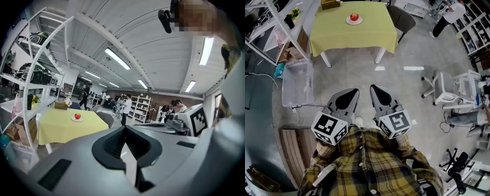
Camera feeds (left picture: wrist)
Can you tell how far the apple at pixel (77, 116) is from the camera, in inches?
23.2 inches
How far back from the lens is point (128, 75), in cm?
372.1 centimeters
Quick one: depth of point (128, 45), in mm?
1521 millimeters
